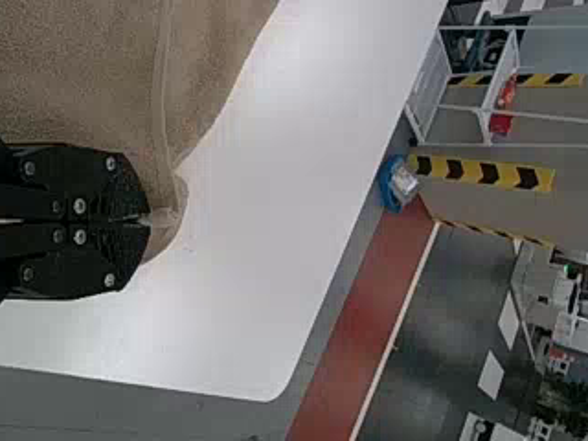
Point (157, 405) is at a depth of 1.44 metres.
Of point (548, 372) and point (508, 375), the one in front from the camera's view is point (508, 375).
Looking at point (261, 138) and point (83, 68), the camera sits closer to point (83, 68).
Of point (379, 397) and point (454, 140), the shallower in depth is point (454, 140).
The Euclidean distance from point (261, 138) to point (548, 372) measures 14.30 metres.
